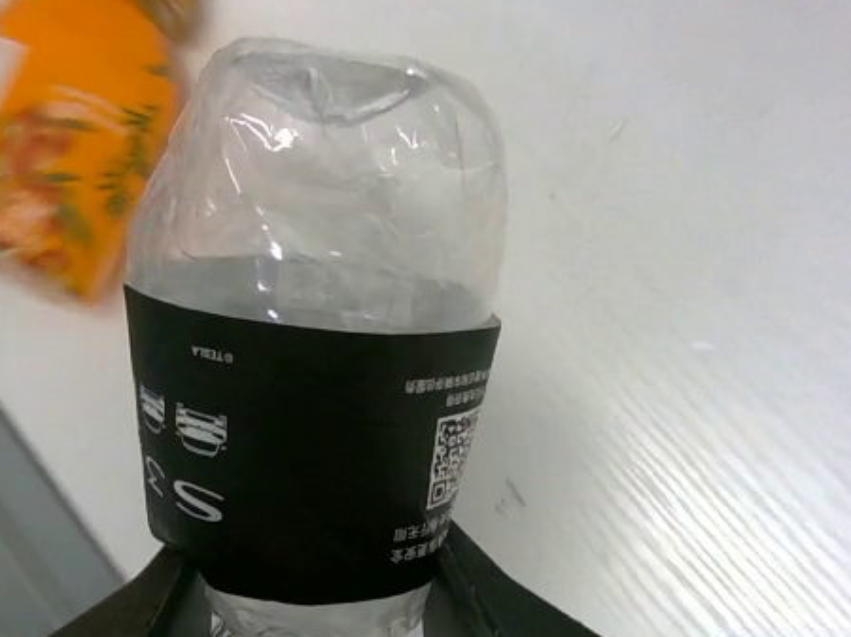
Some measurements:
Prompt: If the gripper were lined up over the binned orange bottle located at x=31, y=161 but meant to reach the dark label located at x=305, y=452, which way should it shift in the image, left or right?
Response: right

Prompt: A curtain is lowered over the photo from its top edge. Which of the binned orange bottle located at x=31, y=161 or the dark label located at x=305, y=452 gets covered first?
Response: the binned orange bottle

Prompt: Cropping away the upper part of the picture bit by bit, which of the dark label located at x=305, y=452 or the binned orange bottle located at x=31, y=161 is the last to remain?
Response: the dark label

Prompt: If the arm must approach the binned orange bottle located at x=31, y=161 from the side without crossing over the dark label located at x=305, y=452 in the image, should it come from the right or left?
Response: left

